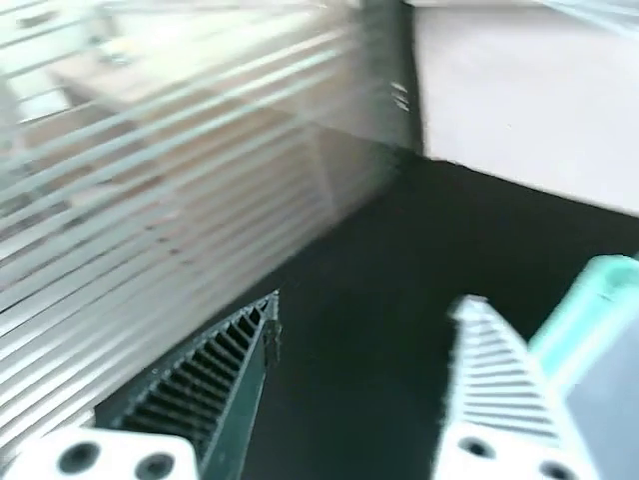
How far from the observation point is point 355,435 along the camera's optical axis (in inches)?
15.65

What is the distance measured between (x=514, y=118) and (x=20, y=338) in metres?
0.615

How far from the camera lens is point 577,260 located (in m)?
0.470

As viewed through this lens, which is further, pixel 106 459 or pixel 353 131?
pixel 353 131

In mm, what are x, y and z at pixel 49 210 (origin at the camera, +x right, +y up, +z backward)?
(-254, 23, -447)

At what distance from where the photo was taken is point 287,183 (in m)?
0.600

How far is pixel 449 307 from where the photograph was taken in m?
0.465

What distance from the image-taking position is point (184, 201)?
1.722 ft

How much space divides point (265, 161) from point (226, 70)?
117 mm

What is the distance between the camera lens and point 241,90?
51.3cm

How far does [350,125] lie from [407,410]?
382 mm

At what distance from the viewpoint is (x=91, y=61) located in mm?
415

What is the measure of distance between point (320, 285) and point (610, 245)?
12.08 inches

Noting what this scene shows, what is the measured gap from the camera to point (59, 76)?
0.405m

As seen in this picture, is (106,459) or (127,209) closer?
(106,459)

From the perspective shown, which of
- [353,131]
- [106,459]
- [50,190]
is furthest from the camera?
[353,131]

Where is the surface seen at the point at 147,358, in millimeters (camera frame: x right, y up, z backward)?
(-195, -150, -550)

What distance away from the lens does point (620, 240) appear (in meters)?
0.475

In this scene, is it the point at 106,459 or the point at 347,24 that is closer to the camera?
the point at 106,459

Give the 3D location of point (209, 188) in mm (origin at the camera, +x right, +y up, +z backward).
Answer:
(-118, 53, -536)

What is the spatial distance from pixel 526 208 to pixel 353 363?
281 millimetres

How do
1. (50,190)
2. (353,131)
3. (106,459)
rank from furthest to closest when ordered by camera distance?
(353,131), (50,190), (106,459)

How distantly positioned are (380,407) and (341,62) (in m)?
0.410
